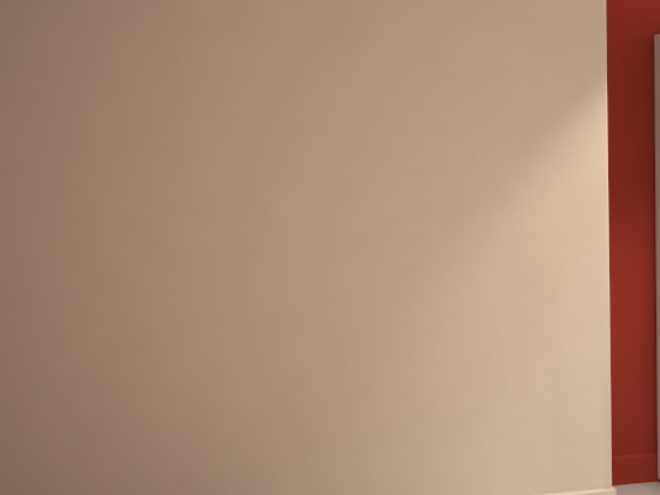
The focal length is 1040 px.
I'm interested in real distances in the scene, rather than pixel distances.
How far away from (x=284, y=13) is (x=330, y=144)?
586mm

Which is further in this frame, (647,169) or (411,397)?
(647,169)

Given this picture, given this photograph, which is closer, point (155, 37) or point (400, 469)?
point (155, 37)

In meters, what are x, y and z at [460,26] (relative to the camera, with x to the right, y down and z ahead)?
(0.57, -0.97, 4.53)

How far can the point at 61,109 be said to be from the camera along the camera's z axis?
4342 mm

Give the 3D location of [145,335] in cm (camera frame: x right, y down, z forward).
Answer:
(-78, 37, 448)

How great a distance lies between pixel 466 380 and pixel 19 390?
1929 mm

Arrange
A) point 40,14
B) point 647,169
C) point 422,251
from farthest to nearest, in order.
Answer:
point 647,169, point 422,251, point 40,14

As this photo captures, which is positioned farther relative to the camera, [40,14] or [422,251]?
[422,251]

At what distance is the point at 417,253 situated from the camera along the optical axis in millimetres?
4605

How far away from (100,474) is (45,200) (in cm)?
119

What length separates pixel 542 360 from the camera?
4733 millimetres

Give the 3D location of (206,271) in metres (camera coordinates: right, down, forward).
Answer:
(-0.53, 0.10, 4.49)

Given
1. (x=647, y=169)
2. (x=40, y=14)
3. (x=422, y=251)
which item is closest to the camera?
(x=40, y=14)

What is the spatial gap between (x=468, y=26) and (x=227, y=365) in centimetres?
181

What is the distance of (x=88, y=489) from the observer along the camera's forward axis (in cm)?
452

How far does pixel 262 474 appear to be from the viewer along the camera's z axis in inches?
182

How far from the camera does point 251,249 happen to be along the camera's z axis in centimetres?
451

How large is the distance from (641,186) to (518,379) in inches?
48.4

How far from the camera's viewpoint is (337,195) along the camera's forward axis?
4533 mm

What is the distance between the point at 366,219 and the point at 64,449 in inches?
63.6

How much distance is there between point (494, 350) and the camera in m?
4.70

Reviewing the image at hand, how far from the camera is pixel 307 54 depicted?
4.45m
